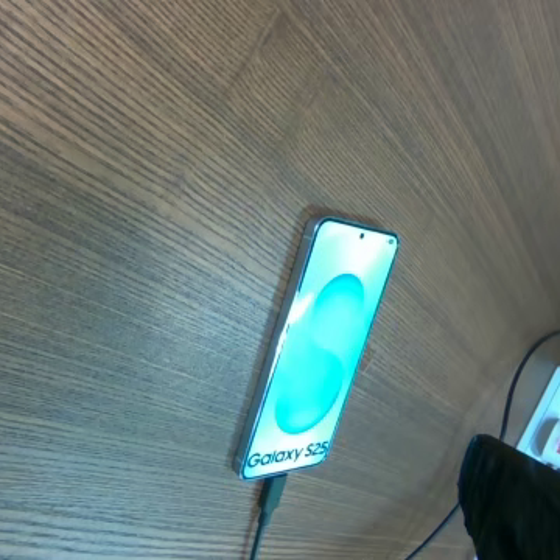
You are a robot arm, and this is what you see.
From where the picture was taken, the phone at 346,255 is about 257 millimeters away.
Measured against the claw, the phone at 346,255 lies right.
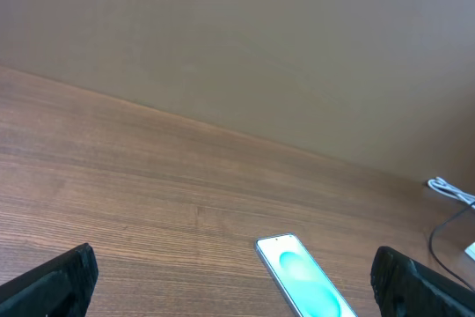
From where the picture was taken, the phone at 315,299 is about 316 millimeters away.
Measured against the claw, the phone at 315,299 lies right.
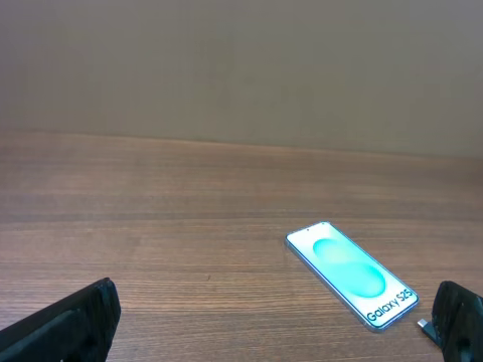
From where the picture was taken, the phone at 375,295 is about 325 millimeters away.
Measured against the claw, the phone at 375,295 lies right.
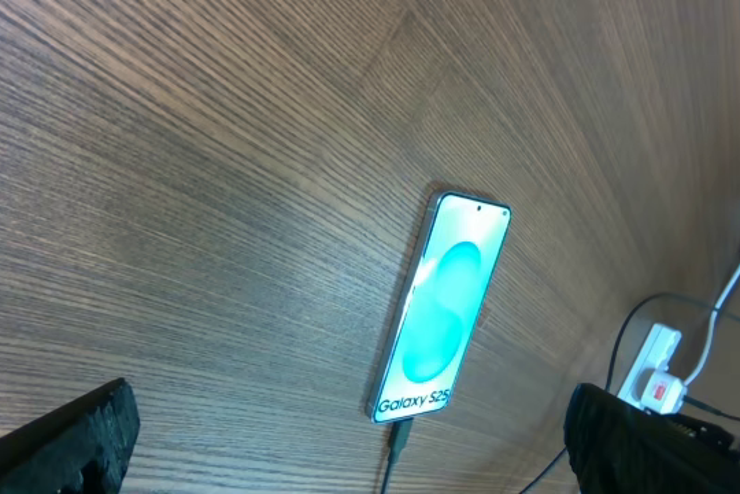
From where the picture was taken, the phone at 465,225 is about 257 millimeters away.
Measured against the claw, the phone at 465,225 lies right.
